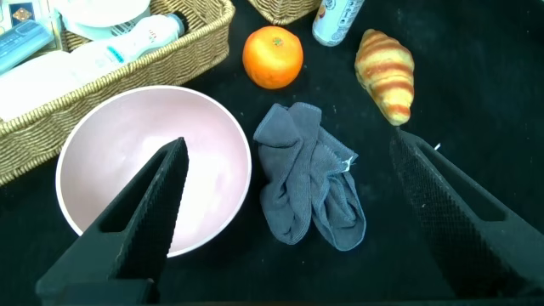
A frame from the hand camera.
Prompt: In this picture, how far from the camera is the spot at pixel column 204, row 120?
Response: 268 mm from the camera.

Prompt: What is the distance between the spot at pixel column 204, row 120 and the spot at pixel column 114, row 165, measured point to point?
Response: roughly 96 mm

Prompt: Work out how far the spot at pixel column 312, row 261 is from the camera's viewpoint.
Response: Looks like 277 mm.

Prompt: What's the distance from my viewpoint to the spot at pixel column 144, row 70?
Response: About 269 mm from the camera.

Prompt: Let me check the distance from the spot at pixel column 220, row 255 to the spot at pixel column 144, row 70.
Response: That's roughly 196 mm.

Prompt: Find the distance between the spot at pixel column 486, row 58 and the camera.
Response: About 453 mm from the camera.

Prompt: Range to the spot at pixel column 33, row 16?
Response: 296 mm, roughly.

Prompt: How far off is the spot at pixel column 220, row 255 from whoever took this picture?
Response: Depth: 266 mm.

